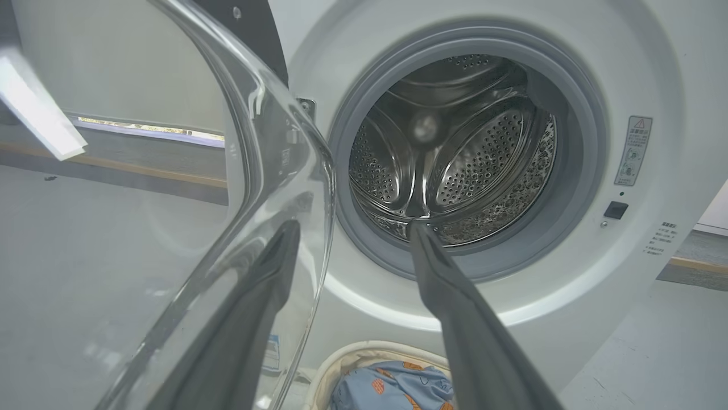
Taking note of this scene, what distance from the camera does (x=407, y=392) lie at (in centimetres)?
39.6

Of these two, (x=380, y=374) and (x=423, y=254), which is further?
(x=380, y=374)

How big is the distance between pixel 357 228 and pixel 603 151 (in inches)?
12.23

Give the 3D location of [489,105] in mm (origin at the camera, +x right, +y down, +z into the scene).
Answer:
(292, -208, 641)

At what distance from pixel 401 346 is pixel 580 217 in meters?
0.312

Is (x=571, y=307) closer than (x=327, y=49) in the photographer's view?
No

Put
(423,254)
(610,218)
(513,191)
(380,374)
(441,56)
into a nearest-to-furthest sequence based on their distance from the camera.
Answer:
1. (423,254)
2. (441,56)
3. (610,218)
4. (380,374)
5. (513,191)

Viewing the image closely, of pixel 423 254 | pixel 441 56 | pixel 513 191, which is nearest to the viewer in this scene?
pixel 423 254

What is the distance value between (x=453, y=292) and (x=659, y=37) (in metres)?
0.362

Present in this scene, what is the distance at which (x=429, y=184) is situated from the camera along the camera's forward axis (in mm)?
752

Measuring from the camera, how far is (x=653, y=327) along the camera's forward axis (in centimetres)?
84.5

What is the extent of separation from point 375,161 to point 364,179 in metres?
0.059

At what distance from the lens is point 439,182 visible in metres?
0.745

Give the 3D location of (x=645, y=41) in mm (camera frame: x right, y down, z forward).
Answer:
(279, -152, 261)

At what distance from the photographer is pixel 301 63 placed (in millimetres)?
303

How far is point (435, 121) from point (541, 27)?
0.402 meters

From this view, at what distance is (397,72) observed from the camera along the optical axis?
302mm

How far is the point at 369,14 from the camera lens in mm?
283

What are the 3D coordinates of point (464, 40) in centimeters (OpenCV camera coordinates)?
(10.4, -15.8, 28.3)

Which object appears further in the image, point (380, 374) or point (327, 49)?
point (380, 374)

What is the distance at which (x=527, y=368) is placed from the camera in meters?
0.055

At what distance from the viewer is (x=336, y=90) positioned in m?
0.321
